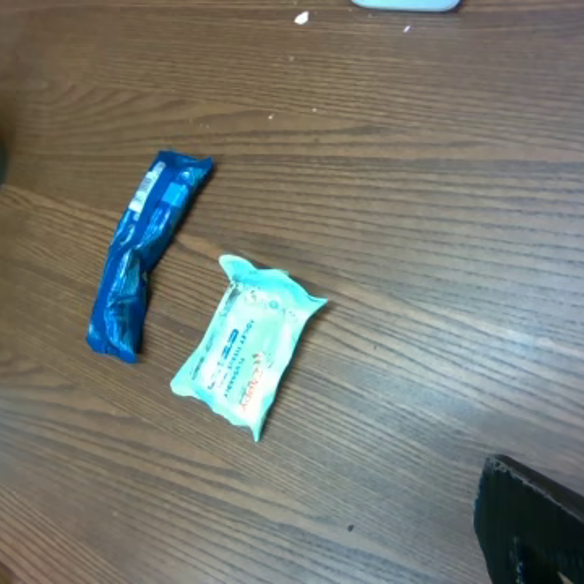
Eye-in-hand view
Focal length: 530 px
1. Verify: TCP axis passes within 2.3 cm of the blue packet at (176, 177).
no
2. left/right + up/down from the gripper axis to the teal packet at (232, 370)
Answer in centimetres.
1 right and 15 down
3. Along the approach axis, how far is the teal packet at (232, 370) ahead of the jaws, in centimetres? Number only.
26
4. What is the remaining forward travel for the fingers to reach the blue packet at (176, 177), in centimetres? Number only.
37
